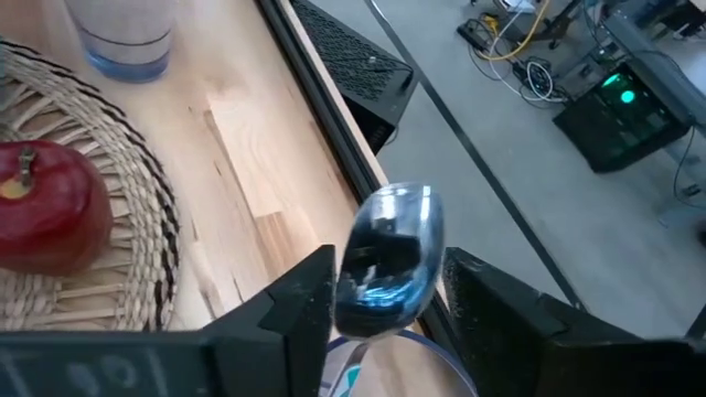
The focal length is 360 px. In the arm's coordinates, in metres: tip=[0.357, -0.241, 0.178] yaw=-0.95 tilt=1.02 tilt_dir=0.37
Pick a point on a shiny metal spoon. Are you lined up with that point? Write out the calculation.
Shiny metal spoon: pixel (391, 266)
Where the gripper would land if lowered straight down: (392, 261)
Gap right in the picture: about 0.000 m
Gap up in the picture: about -0.001 m
Picture right, in the arm's axes = (cos(yaw), sin(yaw)) = (cos(-0.95), sin(-0.95)) = (0.582, -0.813)
Picture up, in the arm's axes = (-sin(yaw), cos(yaw)) = (0.813, 0.582)
Move = gap right * picture right + gap up * picture up = 0.000 * (0.582, -0.813) + (-0.001) * (0.813, 0.582) = (-0.001, -0.001) m
Goal = tip + move = (0.357, -0.241) + (-0.001, -0.001) = (0.356, -0.242) m
Distance to move = sqrt((-0.001)^2 + (-0.001)^2) = 0.001 m
Lined up (within 0.02 m)? 0.001 < 0.02, so yes
